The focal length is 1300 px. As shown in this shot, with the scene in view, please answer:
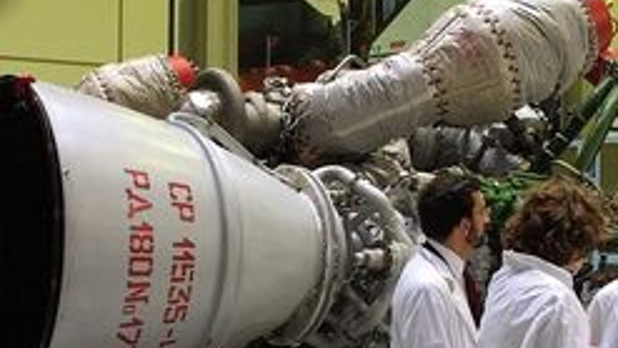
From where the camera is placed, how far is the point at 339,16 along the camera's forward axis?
16805 millimetres

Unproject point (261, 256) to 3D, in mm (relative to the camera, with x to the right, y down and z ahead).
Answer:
(-169, 292, 4596)

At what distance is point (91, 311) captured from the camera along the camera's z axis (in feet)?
12.9

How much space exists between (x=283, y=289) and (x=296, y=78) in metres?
11.6

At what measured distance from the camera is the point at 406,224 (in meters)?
5.63

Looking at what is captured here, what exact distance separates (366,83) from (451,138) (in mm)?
1060

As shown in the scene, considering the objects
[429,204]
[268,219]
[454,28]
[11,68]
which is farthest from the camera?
[11,68]

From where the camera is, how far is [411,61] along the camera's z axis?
19.3 feet

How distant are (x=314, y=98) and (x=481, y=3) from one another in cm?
89

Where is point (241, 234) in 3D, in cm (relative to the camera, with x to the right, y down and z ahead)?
(-23, 20, 443)

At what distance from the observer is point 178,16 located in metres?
15.7

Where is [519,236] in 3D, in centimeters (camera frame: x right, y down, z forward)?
(54, 16, 338)

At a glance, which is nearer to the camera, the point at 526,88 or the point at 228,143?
the point at 228,143

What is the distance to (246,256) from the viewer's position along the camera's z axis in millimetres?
4493

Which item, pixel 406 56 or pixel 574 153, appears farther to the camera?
pixel 574 153

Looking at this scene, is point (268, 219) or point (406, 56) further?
point (406, 56)

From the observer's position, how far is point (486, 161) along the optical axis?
6.78m

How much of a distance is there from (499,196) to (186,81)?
5.98 ft

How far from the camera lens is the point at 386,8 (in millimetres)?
17357

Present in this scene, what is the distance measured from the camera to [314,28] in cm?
1659

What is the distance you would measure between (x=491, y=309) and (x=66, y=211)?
130 cm

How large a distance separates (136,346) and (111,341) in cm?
12

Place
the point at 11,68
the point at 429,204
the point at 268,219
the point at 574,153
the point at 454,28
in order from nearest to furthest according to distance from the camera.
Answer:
the point at 429,204
the point at 268,219
the point at 454,28
the point at 574,153
the point at 11,68
